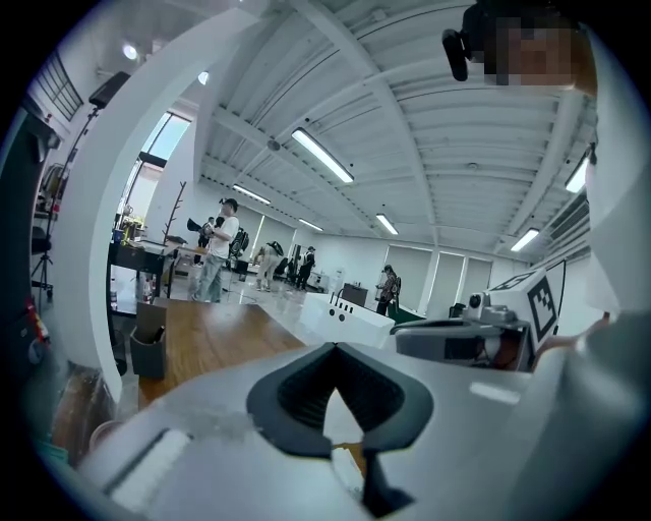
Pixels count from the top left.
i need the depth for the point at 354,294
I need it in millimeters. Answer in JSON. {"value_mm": 4616}
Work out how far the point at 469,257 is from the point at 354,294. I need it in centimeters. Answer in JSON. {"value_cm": 351.3}
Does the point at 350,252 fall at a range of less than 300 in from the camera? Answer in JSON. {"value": true}
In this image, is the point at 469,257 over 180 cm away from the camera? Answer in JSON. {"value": true}
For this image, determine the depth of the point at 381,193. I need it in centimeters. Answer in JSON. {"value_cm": 280.7}
